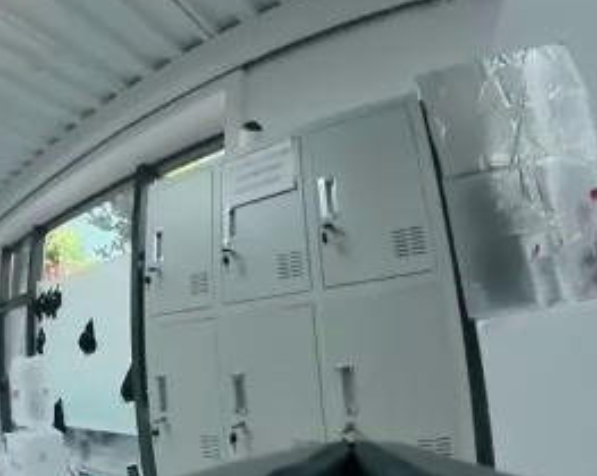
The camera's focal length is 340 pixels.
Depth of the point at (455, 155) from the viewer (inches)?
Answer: 31.2
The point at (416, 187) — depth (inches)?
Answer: 28.9
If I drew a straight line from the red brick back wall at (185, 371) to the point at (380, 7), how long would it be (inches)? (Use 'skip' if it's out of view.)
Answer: skip
